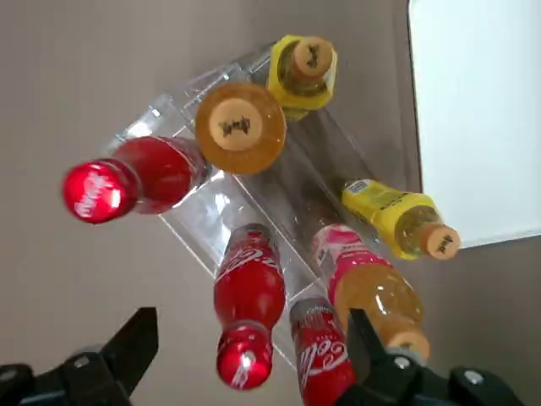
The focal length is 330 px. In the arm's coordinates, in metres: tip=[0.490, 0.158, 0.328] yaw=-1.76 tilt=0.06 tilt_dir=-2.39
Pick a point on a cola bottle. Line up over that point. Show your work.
Cola bottle: pixel (248, 287)
Going straight down, the gripper lands at: (256, 262)
Error right in the image ≈ -0.005 m
Error up in the image ≈ -0.008 m
Image right, in the arm's axes = (cos(yaw), sin(yaw)) = (cos(-1.76), sin(-1.76)) = (-0.188, -0.982)
Image up, in the arm's axes = (-sin(yaw), cos(yaw)) = (0.982, -0.188)
Move = error right * image right + error up * image up = -0.005 * (-0.188, -0.982) + (-0.008) * (0.982, -0.188) = (-0.007, 0.006) m
New position = tip + move = (0.490, 0.158) + (-0.007, 0.006) = (0.483, 0.164) m
Distance to move = sqrt((-0.007)^2 + 0.006^2) = 0.009 m
Lined up before moving (within 0.02 m)? 0.009 < 0.02, so yes
